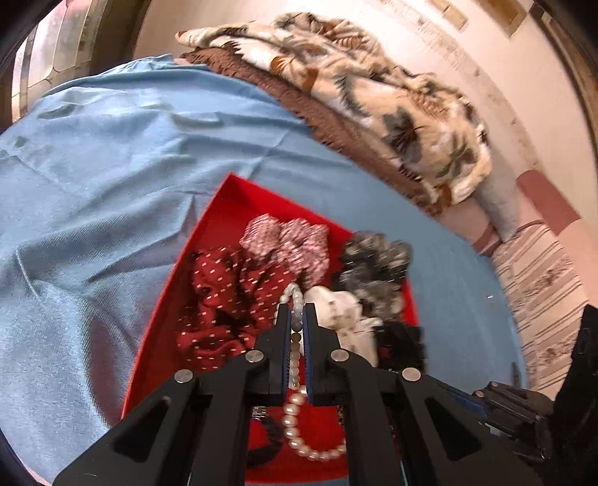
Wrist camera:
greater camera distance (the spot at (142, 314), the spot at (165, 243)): The spot at (165, 243).
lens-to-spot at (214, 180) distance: 24.2 cm.
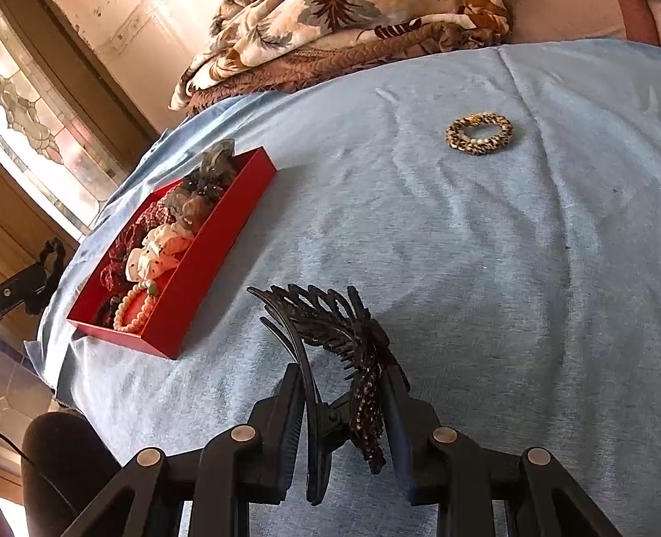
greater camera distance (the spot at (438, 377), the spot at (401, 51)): The spot at (401, 51).
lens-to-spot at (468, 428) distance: 11.1 cm.
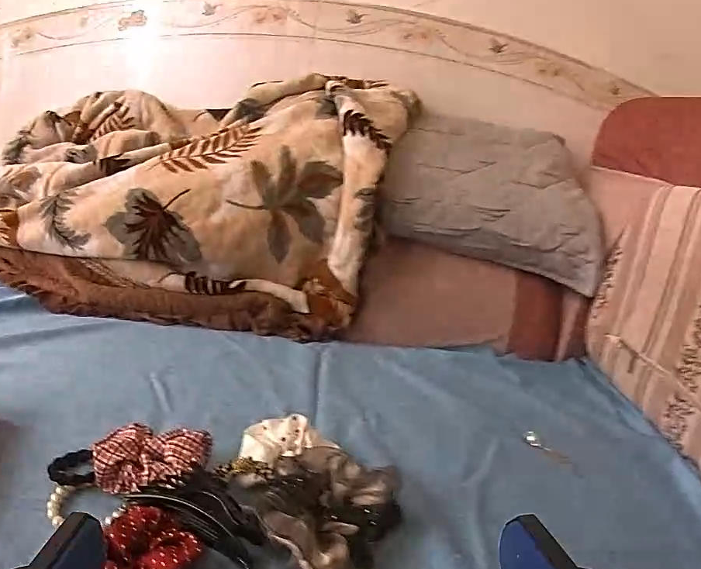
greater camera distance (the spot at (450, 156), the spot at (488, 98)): The spot at (488, 98).
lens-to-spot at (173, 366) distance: 52.1 cm.
